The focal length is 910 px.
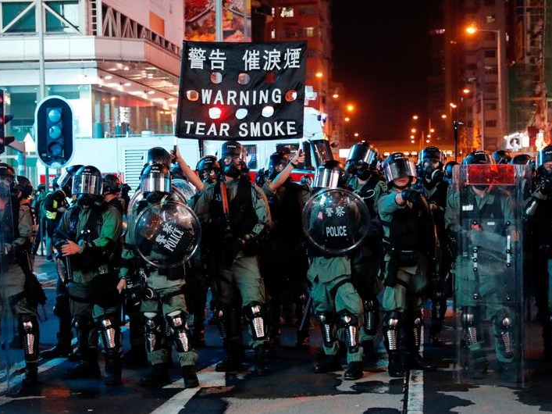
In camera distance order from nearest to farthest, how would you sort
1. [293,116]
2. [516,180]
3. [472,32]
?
1. [516,180]
2. [293,116]
3. [472,32]

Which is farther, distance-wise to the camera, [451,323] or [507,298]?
[451,323]

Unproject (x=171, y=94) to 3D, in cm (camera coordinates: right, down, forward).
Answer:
(-539, -581, 4702)

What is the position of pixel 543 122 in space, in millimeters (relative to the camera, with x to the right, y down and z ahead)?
(13299, -4207, 45635)

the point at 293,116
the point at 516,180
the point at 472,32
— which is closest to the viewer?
the point at 516,180

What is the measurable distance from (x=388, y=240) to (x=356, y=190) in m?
1.63

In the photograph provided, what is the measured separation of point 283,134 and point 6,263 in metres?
3.34

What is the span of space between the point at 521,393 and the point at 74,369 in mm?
4142

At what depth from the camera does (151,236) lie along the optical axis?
8086 millimetres

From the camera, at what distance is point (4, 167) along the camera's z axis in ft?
31.6

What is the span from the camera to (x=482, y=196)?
7741 millimetres

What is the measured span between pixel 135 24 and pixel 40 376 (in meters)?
36.1

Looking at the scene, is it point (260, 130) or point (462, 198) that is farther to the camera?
point (260, 130)

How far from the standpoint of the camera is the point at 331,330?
333 inches

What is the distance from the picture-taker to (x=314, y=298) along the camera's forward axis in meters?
8.54

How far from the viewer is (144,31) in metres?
44.7

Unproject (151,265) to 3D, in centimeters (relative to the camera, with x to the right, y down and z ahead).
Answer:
(-111, 52, 810)

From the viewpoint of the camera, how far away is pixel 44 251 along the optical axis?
2413cm

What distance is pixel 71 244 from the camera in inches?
329

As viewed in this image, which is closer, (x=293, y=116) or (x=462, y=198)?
(x=462, y=198)

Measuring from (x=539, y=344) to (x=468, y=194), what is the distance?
9.27 feet

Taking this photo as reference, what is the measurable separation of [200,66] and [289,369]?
3.50 meters

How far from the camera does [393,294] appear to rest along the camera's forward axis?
327 inches
